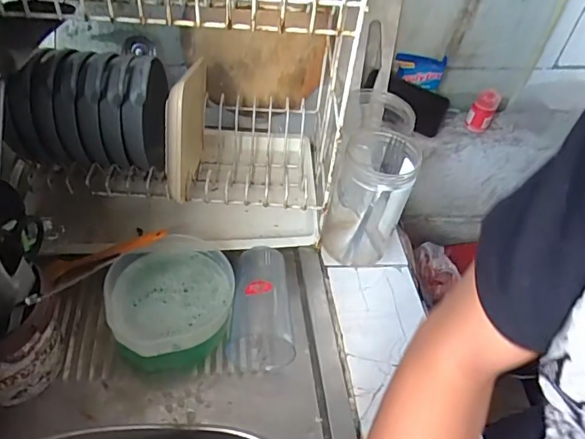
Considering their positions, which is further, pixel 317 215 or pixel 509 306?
pixel 317 215

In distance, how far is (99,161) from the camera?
0.600 metres

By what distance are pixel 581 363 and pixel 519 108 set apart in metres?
0.836

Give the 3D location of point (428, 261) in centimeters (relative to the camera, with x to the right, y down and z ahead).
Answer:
(22.5, 6.9, 80.9)

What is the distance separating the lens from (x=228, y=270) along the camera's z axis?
56.9cm

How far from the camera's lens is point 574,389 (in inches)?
10.80

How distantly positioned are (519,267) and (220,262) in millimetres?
367

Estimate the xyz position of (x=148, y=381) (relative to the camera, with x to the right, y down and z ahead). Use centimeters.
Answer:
(-16.1, 18.1, 52.3)

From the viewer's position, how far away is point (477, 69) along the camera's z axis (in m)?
0.915

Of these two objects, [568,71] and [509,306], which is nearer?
[509,306]

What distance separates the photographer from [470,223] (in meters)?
1.076

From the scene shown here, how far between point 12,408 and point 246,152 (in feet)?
1.529

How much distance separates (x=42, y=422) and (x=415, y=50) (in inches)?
31.69

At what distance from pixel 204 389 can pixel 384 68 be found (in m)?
0.618

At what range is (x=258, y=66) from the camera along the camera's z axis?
75.5 cm

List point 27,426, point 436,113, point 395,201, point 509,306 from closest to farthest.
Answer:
point 509,306 → point 27,426 → point 395,201 → point 436,113

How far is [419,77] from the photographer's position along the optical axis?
0.881m

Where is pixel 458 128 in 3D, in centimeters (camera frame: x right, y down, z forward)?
(31.8, -17.4, 94.0)

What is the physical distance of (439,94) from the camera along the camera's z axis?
0.917 meters

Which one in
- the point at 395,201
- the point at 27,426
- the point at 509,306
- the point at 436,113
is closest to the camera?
the point at 509,306

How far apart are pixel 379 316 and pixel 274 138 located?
0.334 m

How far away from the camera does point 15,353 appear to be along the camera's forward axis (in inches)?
16.89

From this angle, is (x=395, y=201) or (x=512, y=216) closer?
(x=512, y=216)
